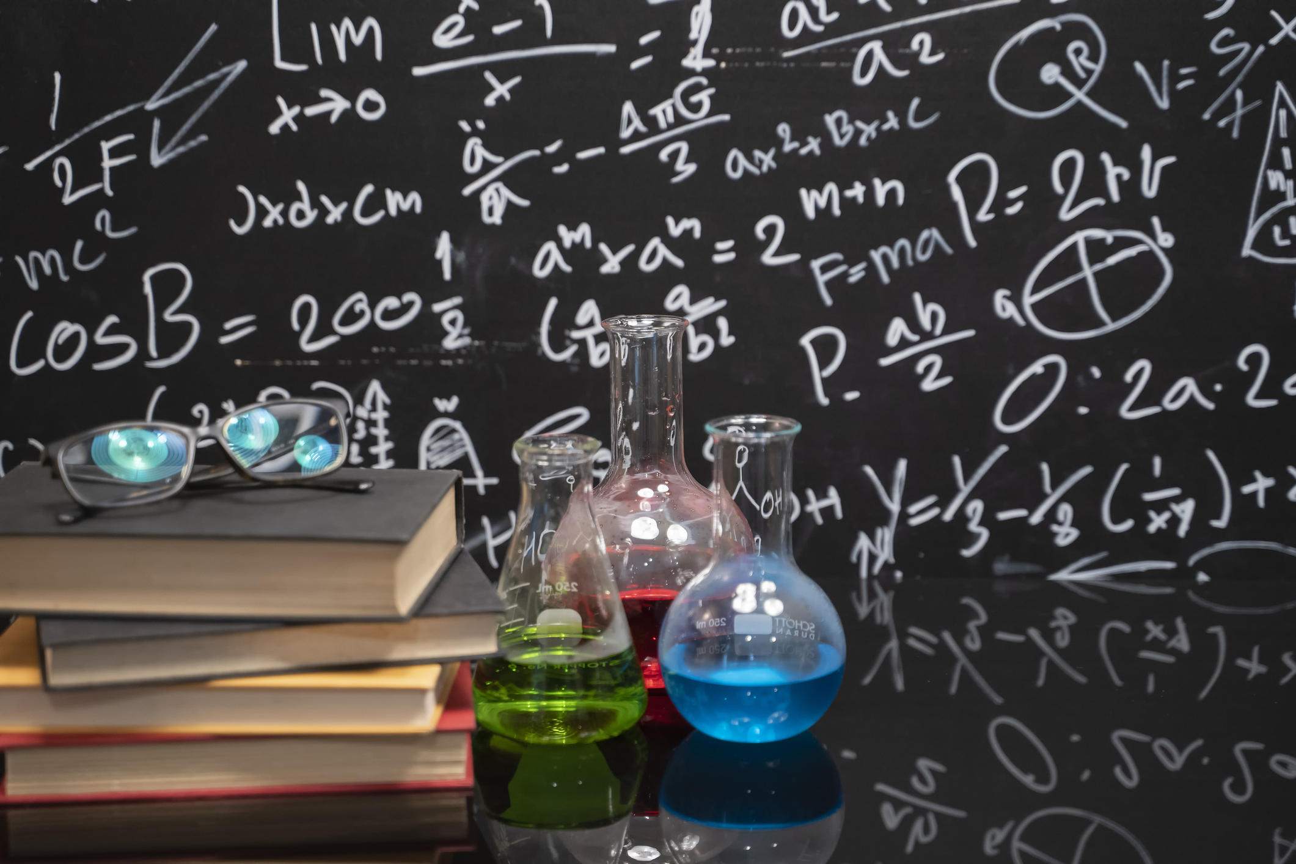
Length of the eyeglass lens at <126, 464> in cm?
~5.9 centimetres
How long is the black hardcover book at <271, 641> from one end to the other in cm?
~19.9 centimetres
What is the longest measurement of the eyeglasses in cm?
~14.1 centimetres
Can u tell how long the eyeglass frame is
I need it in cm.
~13.7 centimetres
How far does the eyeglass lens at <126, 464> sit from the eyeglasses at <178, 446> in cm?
~2.7 centimetres
